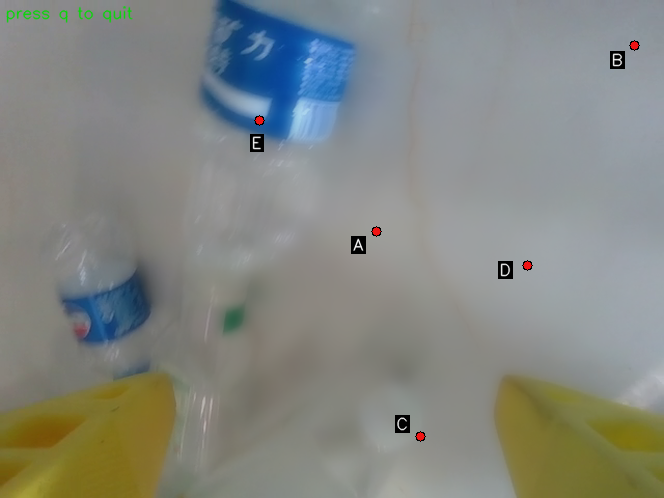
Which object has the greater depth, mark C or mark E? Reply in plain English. Mark C, I'd say.
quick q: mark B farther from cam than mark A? no
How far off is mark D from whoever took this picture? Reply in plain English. 18.8 cm from the camera.
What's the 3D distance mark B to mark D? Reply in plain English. The distance is about 9.4 cm.
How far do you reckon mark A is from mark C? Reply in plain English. ~12.8 cm
